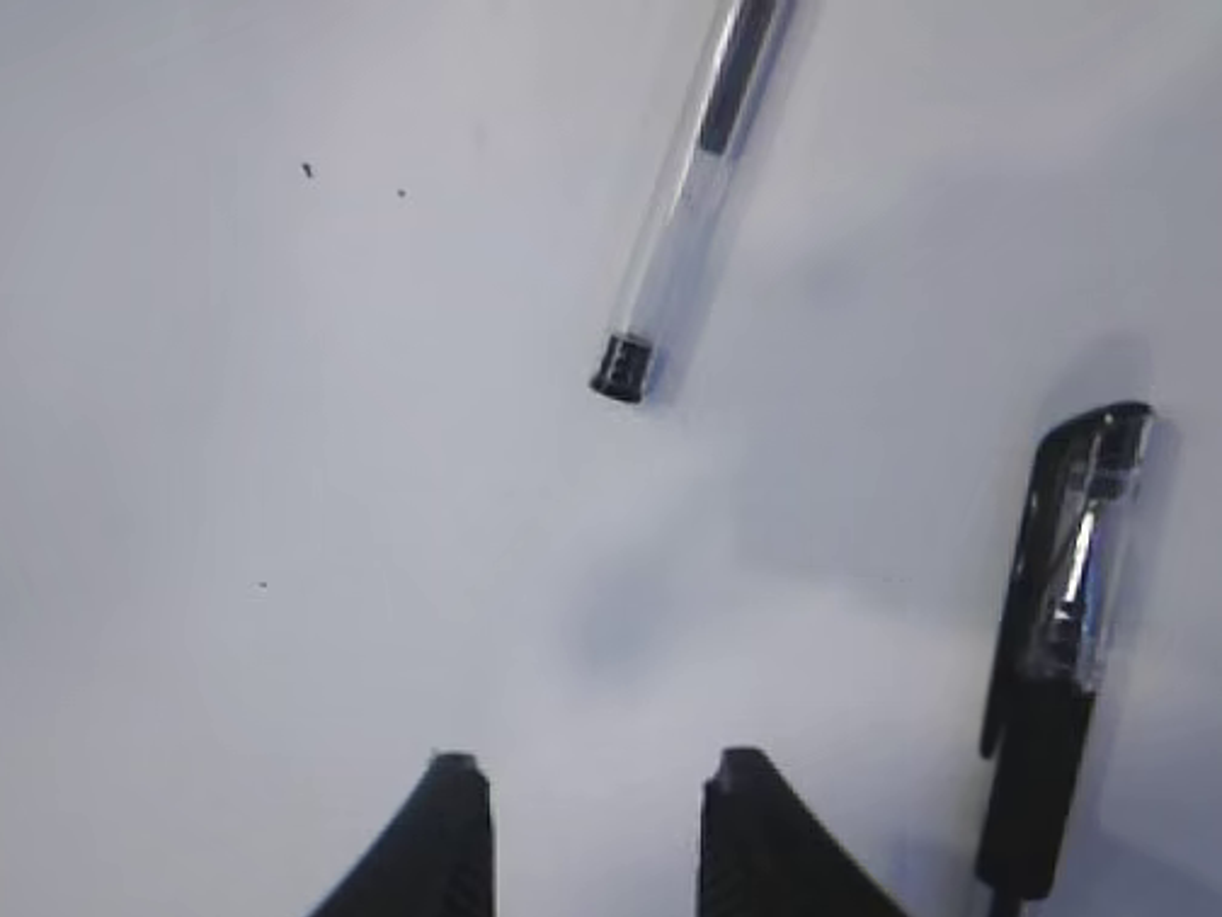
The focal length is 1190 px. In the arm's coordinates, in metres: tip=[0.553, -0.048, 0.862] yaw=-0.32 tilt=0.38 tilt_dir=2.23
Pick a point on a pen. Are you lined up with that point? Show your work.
Pen: pixel (697, 175)
Spot straight below the gripper: (715, 613)
Gap right in the picture ≈ -0.005 m
Gap up in the picture ≈ 0.065 m
Picture right, in the arm's axes = (cos(yaw), sin(yaw)) = (cos(-0.32), sin(-0.32)) = (0.949, -0.315)
Picture up, in the arm's axes = (-sin(yaw), cos(yaw)) = (0.315, 0.949)
Move = gap right × picture right + gap up × picture up = -0.005 × (0.949, -0.315) + 0.065 × (0.315, 0.949) = (0.016, 0.063) m
Goal = tip + move = (0.553, -0.048) + (0.016, 0.063) = (0.569, 0.015) m
Distance to move = √(0.016² + 0.063²) = 0.065 m
Lined up (within 0.02 m)? 0.065 ≥ 0.02, so no
